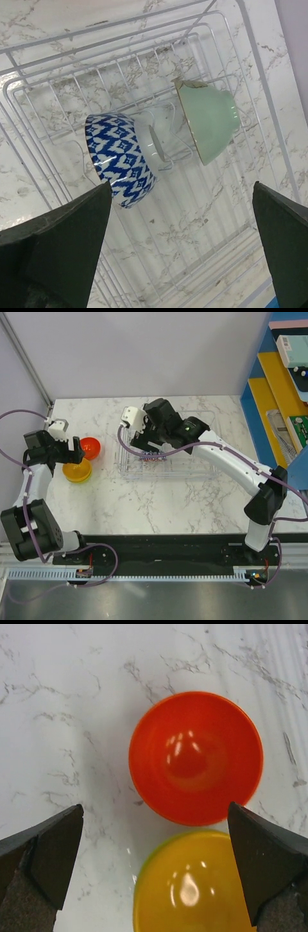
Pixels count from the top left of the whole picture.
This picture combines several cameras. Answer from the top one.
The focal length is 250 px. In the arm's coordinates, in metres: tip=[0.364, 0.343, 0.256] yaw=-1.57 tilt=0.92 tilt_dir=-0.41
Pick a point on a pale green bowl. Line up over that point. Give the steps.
Pale green bowl: at (211, 122)
Where the gripper would land: (128, 171)
Offset right in the picture: about 0.102 m
Offset up in the picture: about 0.052 m
Picture right, in the arm's axes = (cos(yaw), sin(yaw)) = (cos(-1.57), sin(-1.57)) = (0.001, -1.000)
Picture up, in the arm's axes = (-sin(yaw), cos(yaw)) = (1.000, 0.001)
Move = offset right * picture right + offset up * picture up = 0.102 * (0.001, -1.000) + 0.052 * (1.000, 0.001) = (0.052, -0.102) m
Goal = tip + move = (0.364, 0.343) + (0.052, -0.102) = (0.416, 0.241) m
Length of the move = sqrt(0.052^2 + (-0.102)^2) = 0.114 m
Lined up before the move (within 0.02 m)? 0.114 >= 0.02, so no
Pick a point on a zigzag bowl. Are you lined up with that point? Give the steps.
Zigzag bowl: at (122, 161)
Where the gripper would land: (128, 171)
Offset right in the picture: about -0.006 m
Offset up in the picture: about 0.010 m
Picture right, in the arm's axes = (cos(yaw), sin(yaw)) = (cos(-1.57), sin(-1.57)) = (0.001, -1.000)
Picture up, in the arm's axes = (-sin(yaw), cos(yaw)) = (1.000, 0.001)
Move = offset right * picture right + offset up * picture up = -0.006 * (0.001, -1.000) + 0.010 * (1.000, 0.001) = (0.010, 0.006) m
Goal = tip + move = (0.364, 0.343) + (0.010, 0.006) = (0.374, 0.349) m
Length of the move = sqrt(0.010^2 + 0.006^2) = 0.012 m
Lined up (within 0.02 m)? 0.012 < 0.02, so yes
